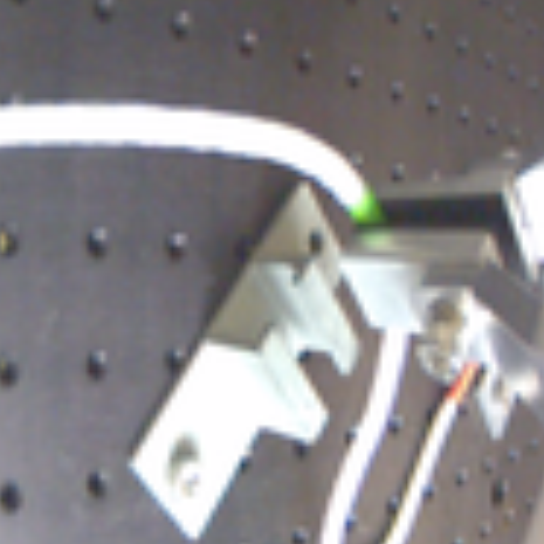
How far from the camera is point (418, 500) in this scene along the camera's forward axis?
0.24 metres

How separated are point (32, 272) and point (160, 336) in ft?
0.13

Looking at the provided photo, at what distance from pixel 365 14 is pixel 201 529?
15.0 centimetres

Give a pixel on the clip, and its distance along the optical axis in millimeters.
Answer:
(266, 365), 161 millimeters

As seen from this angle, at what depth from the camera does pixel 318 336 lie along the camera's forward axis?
0.18 meters

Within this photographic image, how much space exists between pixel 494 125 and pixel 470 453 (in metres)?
0.12

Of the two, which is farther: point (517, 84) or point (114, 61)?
point (517, 84)

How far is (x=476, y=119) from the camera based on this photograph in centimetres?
27.4

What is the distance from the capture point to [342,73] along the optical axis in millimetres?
218

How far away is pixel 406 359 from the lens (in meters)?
0.24

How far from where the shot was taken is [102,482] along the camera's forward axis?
161mm

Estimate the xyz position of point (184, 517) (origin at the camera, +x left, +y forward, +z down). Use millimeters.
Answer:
(25, 173, 53)

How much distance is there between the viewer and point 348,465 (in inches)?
7.95

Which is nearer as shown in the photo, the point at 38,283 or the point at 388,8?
the point at 38,283

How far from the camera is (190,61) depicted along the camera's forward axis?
17.8 centimetres

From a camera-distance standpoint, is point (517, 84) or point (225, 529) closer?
point (225, 529)

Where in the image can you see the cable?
(114, 131)

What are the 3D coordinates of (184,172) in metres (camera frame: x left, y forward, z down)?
(0.025, 0.176, -0.021)
